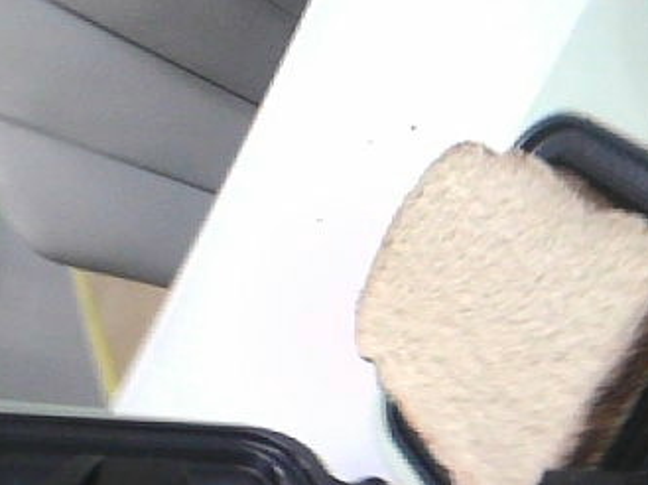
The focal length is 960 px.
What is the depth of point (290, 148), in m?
0.644
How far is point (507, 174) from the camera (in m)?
0.329
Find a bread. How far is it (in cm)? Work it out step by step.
Position in the image: (524, 306)
Endpoints: (425, 444), (595, 191)
Size in pixels = sqrt((595 - 425)^2 + (444 - 191)^2) = 305 px
Actual size: about 10.1 cm
Distance = focal length * actual size / size in pixels = 960 * 10.1 / 305 = 31.8 cm
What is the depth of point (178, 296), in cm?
72.1
